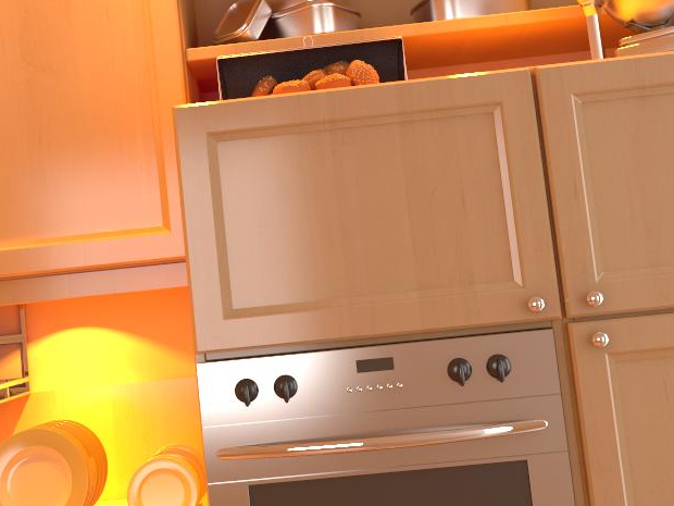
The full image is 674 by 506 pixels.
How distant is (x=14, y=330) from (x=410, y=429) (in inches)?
40.7

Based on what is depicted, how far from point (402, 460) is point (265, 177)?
1.66 feet

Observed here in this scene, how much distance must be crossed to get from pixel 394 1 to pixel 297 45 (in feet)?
1.35

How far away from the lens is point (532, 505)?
1566mm

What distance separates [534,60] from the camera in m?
2.20

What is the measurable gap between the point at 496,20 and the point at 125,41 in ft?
2.39

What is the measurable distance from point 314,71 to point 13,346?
96 cm

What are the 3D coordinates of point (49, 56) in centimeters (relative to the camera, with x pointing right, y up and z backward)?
(-57, 39, -186)

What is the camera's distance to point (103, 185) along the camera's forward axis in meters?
1.84

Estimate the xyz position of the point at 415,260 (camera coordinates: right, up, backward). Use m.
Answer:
(0.13, -0.01, -1.58)

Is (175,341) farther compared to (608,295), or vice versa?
(175,341)

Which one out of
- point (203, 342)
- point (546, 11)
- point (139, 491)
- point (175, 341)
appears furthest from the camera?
point (175, 341)

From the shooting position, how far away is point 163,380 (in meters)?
2.15

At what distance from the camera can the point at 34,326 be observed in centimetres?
215

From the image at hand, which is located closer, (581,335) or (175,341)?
(581,335)

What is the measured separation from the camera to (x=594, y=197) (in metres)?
1.59

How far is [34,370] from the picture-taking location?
84.4 inches

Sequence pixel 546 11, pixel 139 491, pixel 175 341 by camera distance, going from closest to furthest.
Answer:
pixel 139 491 < pixel 546 11 < pixel 175 341

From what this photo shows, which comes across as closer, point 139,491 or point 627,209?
point 627,209

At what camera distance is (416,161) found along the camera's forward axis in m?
1.59

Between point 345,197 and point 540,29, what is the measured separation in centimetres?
66

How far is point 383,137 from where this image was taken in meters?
1.59

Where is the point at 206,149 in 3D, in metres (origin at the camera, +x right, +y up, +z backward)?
(-0.22, 0.17, -1.57)
